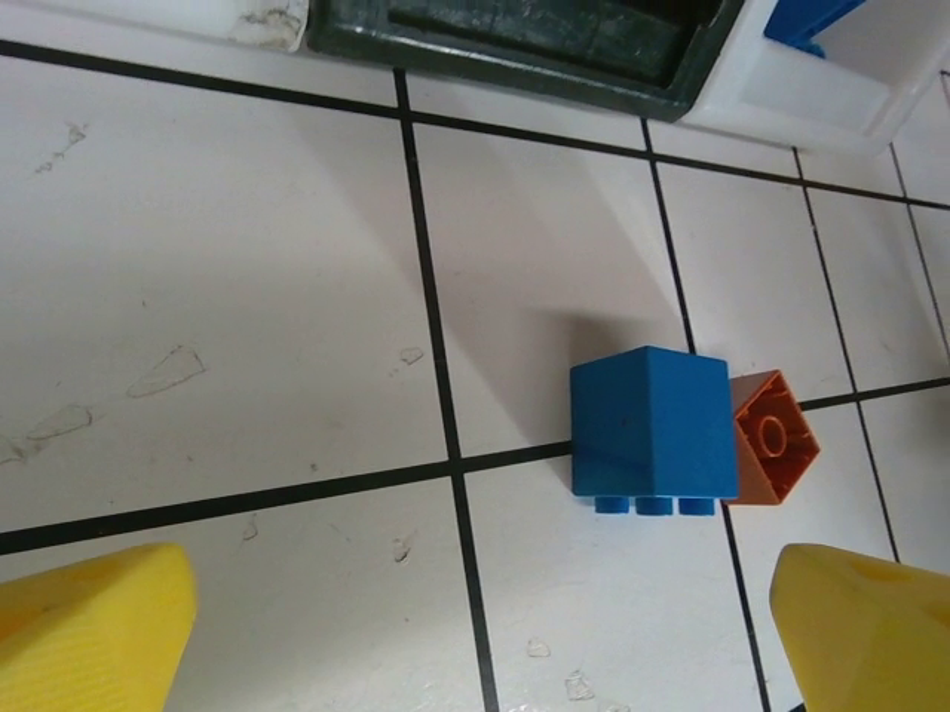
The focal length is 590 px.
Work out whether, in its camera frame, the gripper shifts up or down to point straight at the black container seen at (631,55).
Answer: Up.
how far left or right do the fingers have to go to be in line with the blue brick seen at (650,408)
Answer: Right: 0.044 m.
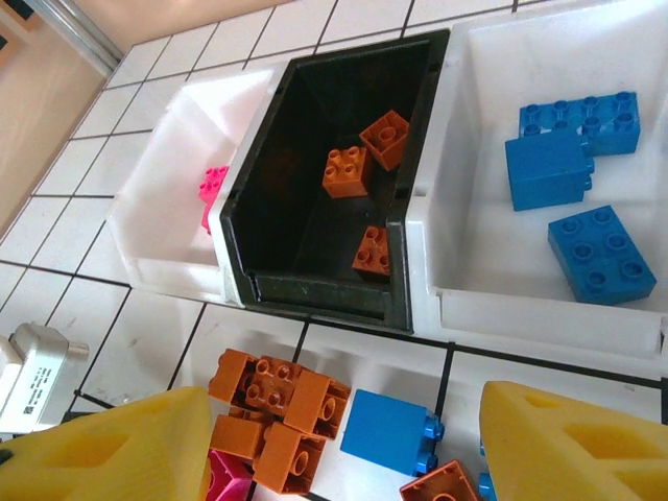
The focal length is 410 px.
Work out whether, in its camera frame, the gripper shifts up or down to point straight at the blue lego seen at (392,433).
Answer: Down.
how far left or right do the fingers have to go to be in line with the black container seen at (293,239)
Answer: Left: 0.033 m.
